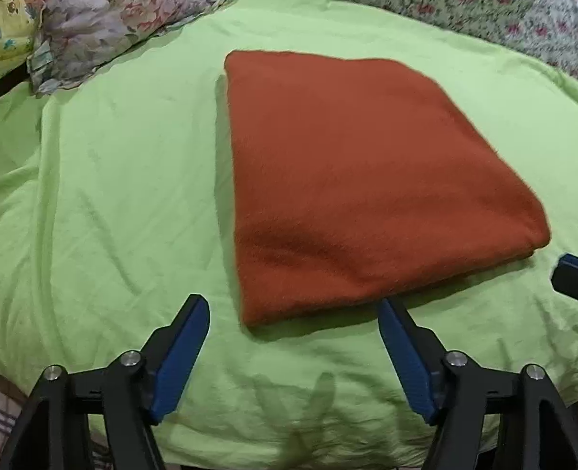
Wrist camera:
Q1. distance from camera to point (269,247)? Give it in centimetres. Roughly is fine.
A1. 17 centimetres

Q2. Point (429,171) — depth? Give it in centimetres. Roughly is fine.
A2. 20 centimetres

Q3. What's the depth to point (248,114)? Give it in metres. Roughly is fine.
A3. 0.23 metres

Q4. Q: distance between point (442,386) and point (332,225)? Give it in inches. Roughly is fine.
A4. 5 inches

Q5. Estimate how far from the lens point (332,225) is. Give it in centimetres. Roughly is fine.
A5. 17 centimetres

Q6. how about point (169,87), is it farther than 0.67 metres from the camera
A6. No

